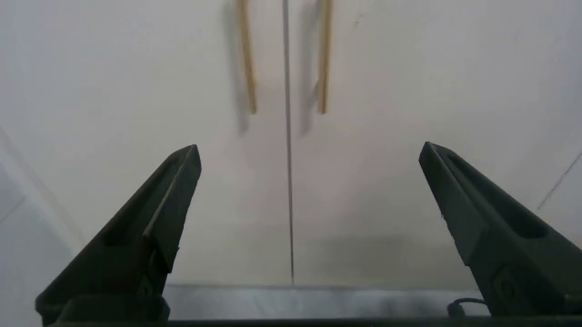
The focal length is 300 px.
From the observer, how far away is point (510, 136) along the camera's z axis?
0.364 metres

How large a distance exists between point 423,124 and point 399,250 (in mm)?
273

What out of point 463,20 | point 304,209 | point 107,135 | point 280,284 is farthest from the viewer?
point 280,284

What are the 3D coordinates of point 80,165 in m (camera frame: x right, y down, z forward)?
(-0.270, -0.002, 0.381)

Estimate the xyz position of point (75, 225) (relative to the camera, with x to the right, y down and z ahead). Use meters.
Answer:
(-0.334, 0.092, 0.462)

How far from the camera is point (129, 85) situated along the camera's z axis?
311 millimetres

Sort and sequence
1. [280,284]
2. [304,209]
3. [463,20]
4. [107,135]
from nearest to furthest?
[463,20], [107,135], [304,209], [280,284]

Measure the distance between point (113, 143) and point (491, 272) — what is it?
39.2 cm

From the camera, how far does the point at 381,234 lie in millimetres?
499

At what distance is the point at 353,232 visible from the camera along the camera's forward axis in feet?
1.613

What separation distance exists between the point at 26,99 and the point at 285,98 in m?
0.280

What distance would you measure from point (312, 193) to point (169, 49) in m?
0.254

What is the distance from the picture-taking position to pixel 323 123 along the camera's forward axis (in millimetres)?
348

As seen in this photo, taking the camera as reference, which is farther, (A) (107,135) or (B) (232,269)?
(B) (232,269)

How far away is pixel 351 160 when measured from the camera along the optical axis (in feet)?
1.268

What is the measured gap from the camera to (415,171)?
401mm

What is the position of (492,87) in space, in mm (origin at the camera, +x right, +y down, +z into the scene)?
(221, -87, 319)

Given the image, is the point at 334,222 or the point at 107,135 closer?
the point at 107,135

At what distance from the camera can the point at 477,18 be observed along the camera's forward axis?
27.2 cm

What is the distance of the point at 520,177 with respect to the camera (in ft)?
1.353

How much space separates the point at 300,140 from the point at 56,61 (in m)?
0.265

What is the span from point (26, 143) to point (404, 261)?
607 millimetres

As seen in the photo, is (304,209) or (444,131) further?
(304,209)
